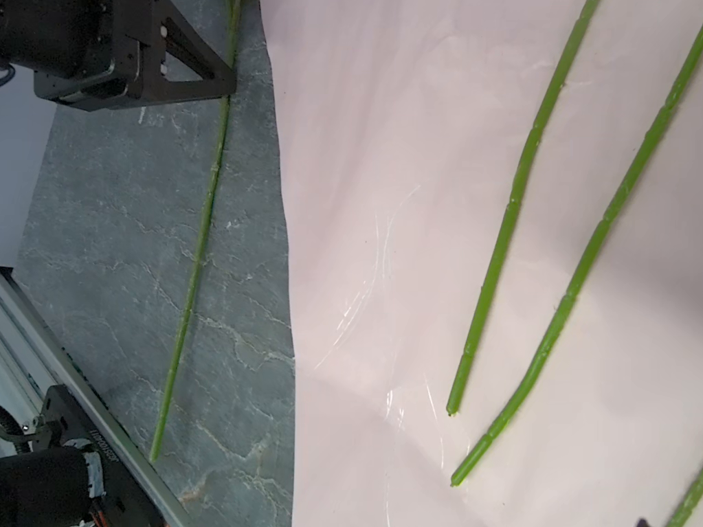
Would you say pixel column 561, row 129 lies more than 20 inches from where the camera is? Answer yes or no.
No.
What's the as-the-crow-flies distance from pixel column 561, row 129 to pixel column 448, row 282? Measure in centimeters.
8.9 centimeters.
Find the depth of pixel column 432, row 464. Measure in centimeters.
23.3 centimeters.
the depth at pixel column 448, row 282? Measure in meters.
0.239 meters.
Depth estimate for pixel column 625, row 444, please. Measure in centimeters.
17.8 centimeters.
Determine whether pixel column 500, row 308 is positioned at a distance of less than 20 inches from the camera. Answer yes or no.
Yes.
